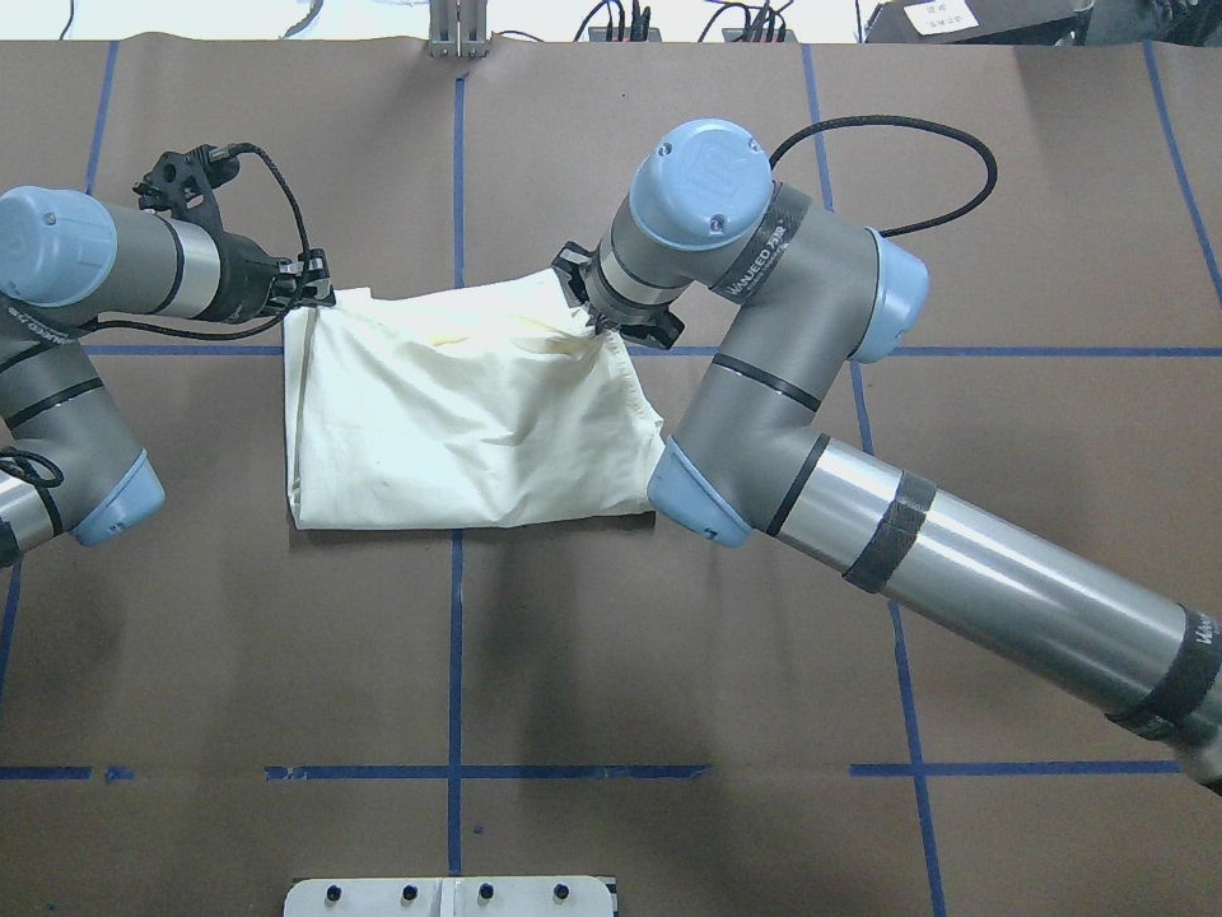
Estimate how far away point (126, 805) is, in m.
0.742
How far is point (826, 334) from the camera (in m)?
0.553
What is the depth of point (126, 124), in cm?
98.6
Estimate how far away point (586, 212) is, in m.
0.959
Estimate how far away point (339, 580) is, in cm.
81.9
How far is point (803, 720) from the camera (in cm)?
77.7
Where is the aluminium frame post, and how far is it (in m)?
(457, 28), 0.992 m
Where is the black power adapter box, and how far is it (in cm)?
(891, 22), 112.0 cm
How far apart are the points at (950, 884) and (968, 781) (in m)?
0.085
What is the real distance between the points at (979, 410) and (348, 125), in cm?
73.1
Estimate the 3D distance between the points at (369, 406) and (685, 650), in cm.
36.4
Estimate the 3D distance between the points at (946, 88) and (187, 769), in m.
1.077
